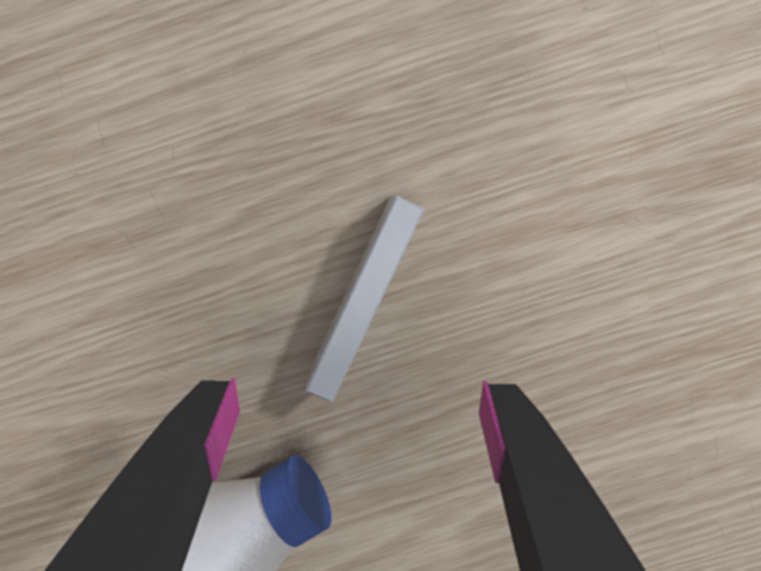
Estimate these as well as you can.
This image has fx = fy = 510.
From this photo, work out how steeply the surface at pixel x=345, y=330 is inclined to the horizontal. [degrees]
0°

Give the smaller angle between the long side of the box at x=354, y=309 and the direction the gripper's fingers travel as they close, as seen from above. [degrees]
66°

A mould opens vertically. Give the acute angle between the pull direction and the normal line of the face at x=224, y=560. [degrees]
24°

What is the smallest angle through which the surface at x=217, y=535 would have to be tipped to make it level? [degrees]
40°

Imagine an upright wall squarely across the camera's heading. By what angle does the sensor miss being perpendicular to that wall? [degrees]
10°

